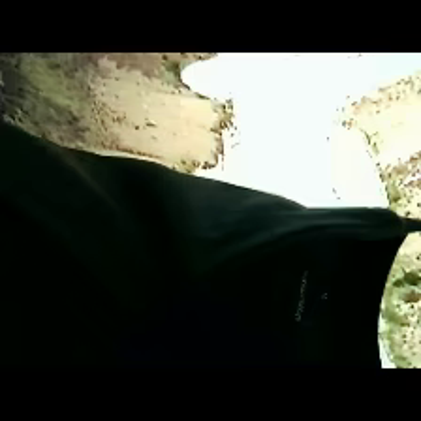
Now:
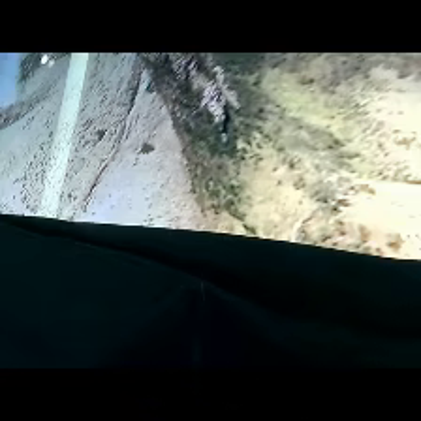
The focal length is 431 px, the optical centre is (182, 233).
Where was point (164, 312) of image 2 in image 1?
on the gripper
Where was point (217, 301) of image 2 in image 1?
on the gripper
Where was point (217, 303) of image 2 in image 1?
on the gripper
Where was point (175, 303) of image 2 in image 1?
on the gripper
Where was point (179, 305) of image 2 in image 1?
on the gripper
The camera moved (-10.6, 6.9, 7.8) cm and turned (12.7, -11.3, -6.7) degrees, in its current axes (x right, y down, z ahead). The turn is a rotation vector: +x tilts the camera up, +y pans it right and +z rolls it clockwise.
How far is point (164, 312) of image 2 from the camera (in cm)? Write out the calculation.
Same point in image 1: it moves with the camera, so can't triangulate
Depth by eye ≈ 13.5 cm
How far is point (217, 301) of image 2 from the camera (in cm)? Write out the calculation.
Same point in image 1: it moves with the camera, so can't triangulate
Depth by eye ≈ 14.4 cm
